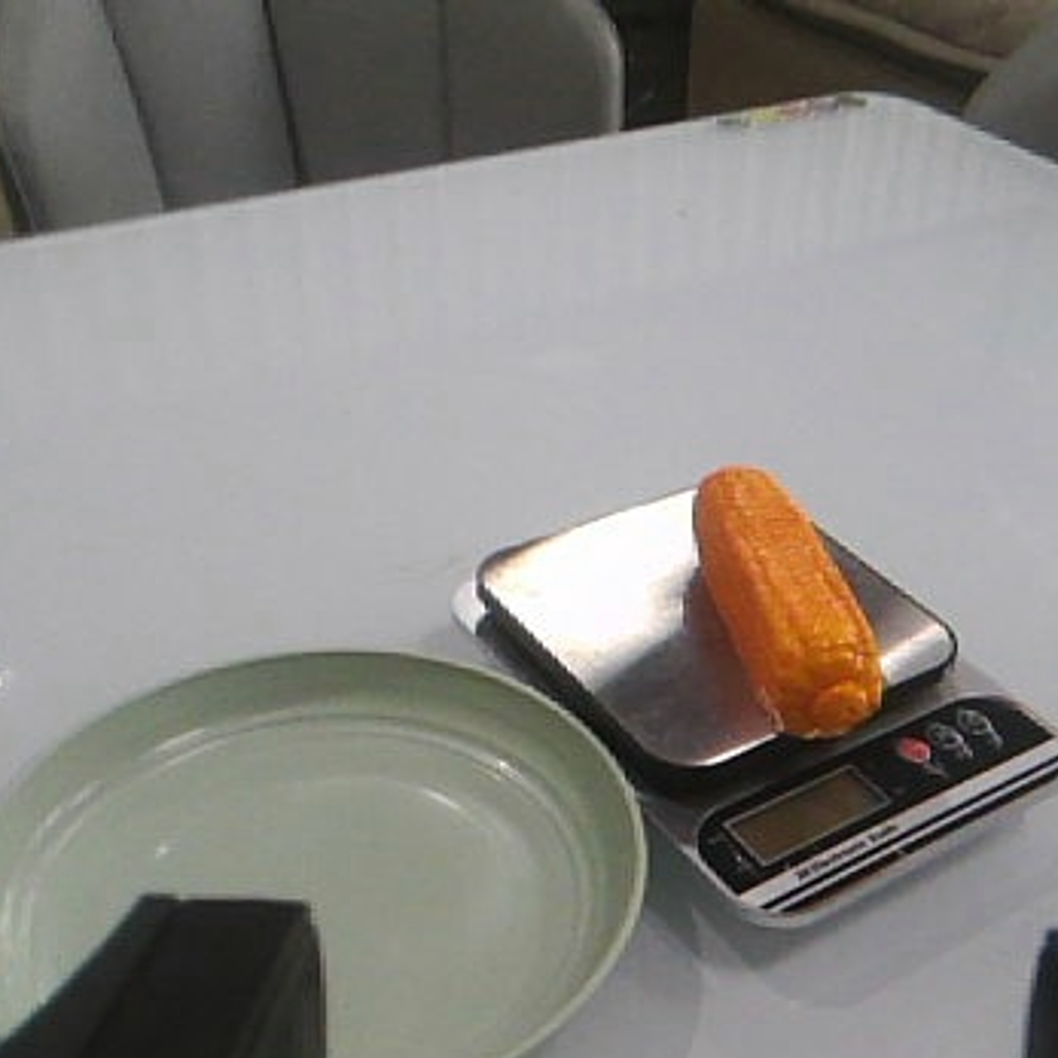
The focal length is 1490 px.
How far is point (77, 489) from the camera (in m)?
0.652
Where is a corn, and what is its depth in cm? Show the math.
Pixel: (803, 638)
Edges: (729, 627), (841, 571)
Size in the image = √((841 - 729)² + (627 - 571)²) = 125 px
True size ≈ 4.2 cm
Depth = focal length × true size / size in the image = 1490 × 4.2 / 125 = 50.1 cm
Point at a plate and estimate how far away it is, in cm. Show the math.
Pixel: (452, 824)
Edges: (18, 784), (611, 963)
Size in the image = √((611 - 18)² + (963 - 784)²) = 619 px
True size ≈ 19.5 cm
Depth = focal length × true size / size in the image = 1490 × 19.5 / 619 = 46.9 cm
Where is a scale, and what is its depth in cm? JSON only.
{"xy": [602, 611], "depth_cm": 53.8}
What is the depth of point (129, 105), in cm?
108.5
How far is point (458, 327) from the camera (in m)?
0.796
